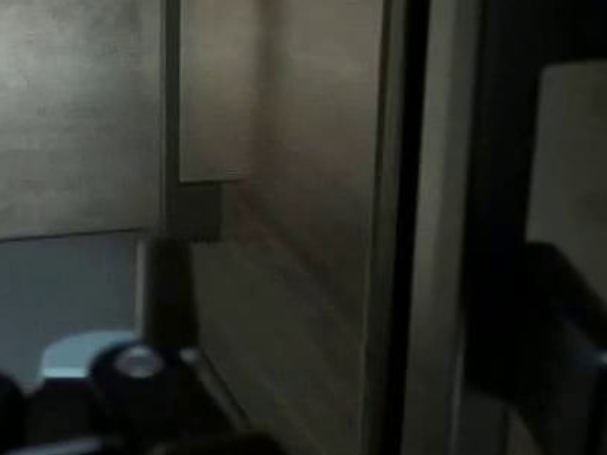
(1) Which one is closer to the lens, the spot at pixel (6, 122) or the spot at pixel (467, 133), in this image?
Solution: spot at pixel (467, 133)
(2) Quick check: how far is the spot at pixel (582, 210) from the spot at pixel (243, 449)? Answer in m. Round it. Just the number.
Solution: 0.11
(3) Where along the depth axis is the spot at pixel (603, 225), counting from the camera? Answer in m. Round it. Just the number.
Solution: 0.19
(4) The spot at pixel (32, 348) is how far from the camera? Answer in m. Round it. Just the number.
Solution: 0.71
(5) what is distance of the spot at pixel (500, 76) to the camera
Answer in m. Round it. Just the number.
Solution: 0.17
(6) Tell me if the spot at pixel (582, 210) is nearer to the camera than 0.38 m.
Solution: yes
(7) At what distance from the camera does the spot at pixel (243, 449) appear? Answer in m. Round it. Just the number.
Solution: 0.10
